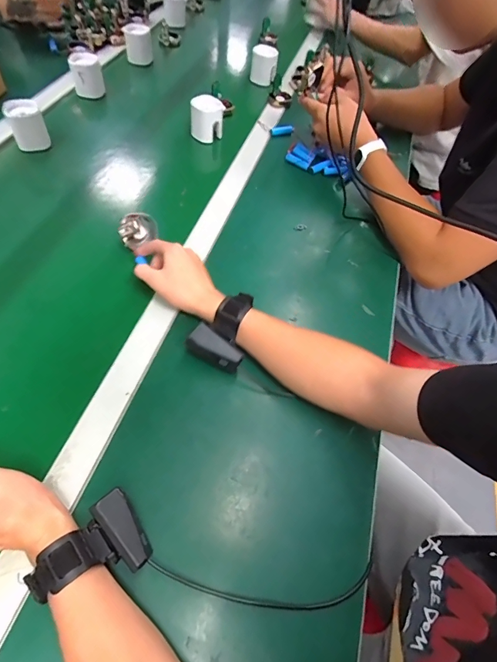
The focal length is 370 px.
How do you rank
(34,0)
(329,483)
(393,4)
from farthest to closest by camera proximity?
(393,4) > (34,0) > (329,483)

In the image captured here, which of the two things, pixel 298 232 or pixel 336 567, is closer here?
pixel 336 567

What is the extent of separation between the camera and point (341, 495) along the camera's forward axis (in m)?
0.406

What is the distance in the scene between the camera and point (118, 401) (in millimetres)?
438

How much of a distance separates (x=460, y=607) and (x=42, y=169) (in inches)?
33.98

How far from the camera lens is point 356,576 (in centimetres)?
36.3

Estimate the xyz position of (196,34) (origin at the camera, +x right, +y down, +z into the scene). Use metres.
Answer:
(-0.173, -0.990, 1.256)

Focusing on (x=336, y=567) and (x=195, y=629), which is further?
(x=336, y=567)

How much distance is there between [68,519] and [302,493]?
23.1cm

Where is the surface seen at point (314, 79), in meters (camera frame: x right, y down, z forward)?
(0.122, -0.465, 0.692)

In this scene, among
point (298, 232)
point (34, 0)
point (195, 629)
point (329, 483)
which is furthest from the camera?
point (34, 0)

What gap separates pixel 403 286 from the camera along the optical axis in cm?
72.4

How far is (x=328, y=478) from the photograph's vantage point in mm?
413

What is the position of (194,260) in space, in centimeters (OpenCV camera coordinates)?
(-7.3, -9.4, 50.2)

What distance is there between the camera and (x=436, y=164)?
1139 mm

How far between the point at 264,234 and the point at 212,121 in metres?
0.305

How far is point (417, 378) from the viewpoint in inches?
13.72

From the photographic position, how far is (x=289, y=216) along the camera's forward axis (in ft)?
2.201

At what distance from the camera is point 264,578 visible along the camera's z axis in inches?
14.09

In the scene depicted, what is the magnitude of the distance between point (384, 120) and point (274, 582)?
93.2cm

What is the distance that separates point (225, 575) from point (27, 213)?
2.152ft

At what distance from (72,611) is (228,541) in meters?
0.143
